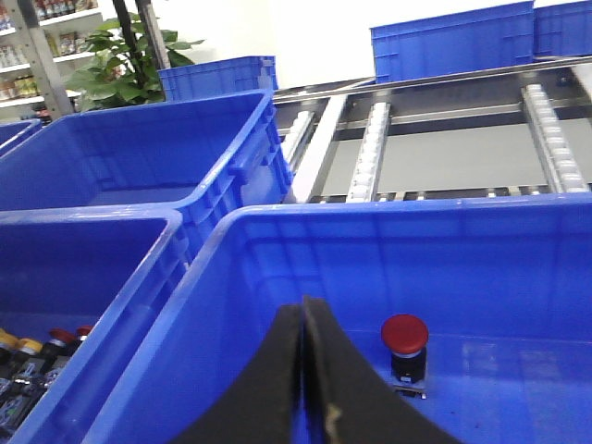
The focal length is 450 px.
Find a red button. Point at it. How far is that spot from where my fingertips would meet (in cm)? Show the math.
Where the fingertips would meet: pixel (304, 336), depth ~ 11.7 cm
Red button: pixel (403, 332), depth ~ 38.5 cm
Forward = object depth - fingertip depth = 38.5 - 11.7 = 26.8 cm
Right of the fingertips ~ 9.0 cm
Down from the fingertips ~ 7.0 cm
Straight-line distance = sqrt(forward**2 + right**2 + down**2) = sqrt(26.8**2 + 9.0**2 + 7.0**2) = 29.1 cm
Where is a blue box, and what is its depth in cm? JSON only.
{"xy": [492, 37], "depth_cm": 125.6}
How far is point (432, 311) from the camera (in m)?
0.445
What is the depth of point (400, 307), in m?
0.453
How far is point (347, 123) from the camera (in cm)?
104.0
